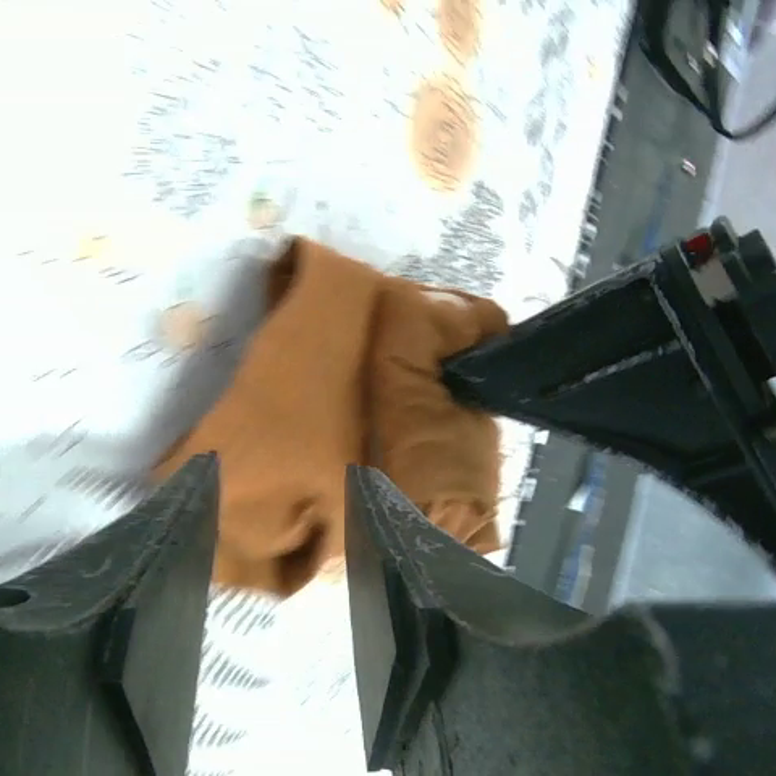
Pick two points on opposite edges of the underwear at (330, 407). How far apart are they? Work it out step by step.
True span ≈ 9.6 cm
Opposite edges: (325, 564), (336, 253)
Span in the image = √((336 - 325)² + (564 - 253)²) = 311 px
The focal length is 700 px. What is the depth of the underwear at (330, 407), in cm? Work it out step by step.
Depth = focal length · true span / span in the image = 700 · 9.6 / 311 = 21.6 cm
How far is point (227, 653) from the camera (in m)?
0.222
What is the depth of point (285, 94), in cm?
20.4
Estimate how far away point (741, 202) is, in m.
0.430
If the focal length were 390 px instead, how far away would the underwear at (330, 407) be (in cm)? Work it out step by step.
Depth = focal length · true span / span in the image = 390 · 9.6 / 311 = 12.0 cm
